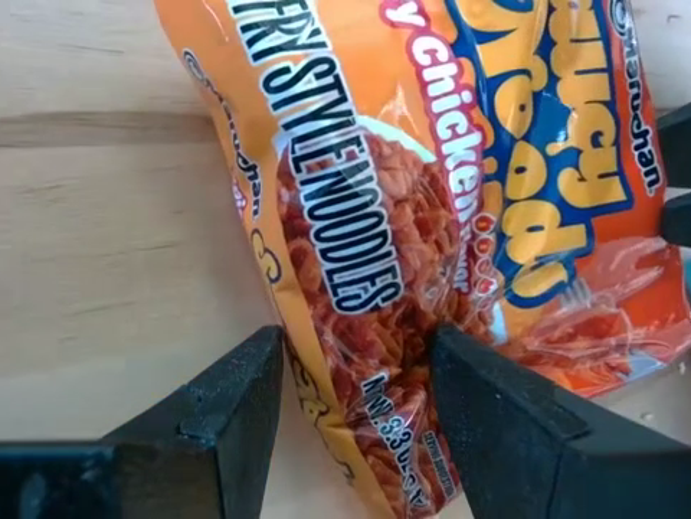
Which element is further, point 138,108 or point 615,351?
point 615,351

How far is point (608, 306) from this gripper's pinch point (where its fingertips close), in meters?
0.06

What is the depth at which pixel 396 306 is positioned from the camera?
8.8 centimetres

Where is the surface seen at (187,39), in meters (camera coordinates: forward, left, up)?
(0.073, 0.025, 0.035)

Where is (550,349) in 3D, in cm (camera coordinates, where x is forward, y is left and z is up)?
(10.9, -4.7, -2.1)

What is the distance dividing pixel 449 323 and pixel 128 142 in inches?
3.07

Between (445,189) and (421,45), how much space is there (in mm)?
26

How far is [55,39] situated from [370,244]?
7.2 centimetres

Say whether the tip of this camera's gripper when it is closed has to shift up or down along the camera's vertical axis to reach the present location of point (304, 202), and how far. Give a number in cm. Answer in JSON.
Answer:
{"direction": "up", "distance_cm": 3.0}

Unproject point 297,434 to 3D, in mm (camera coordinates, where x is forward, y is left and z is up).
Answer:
(106, 11, -40)

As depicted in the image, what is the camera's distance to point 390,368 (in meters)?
0.09

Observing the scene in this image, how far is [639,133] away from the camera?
11.1cm

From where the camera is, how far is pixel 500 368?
0.08m

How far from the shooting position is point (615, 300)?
11.3 cm

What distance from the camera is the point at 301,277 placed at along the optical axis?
82 mm

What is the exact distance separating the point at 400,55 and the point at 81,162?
6.2 cm

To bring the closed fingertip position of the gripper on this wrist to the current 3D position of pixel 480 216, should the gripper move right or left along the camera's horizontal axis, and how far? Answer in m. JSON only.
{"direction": "right", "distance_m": 0.024}

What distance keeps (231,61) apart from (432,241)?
47 millimetres

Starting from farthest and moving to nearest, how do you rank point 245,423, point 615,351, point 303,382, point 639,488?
point 615,351
point 303,382
point 245,423
point 639,488

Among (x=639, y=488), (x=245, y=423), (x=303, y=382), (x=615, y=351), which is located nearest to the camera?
(x=639, y=488)

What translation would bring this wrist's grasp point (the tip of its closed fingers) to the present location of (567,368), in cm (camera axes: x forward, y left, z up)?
(0.1, -4.9, -0.5)

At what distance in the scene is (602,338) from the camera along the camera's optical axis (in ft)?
0.37

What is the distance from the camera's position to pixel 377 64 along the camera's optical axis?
0.08m

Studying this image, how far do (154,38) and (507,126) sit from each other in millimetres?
75

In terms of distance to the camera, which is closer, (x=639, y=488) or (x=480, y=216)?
(x=639, y=488)

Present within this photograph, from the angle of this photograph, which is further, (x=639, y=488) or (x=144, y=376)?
(x=144, y=376)

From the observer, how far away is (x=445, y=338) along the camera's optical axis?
0.10 meters
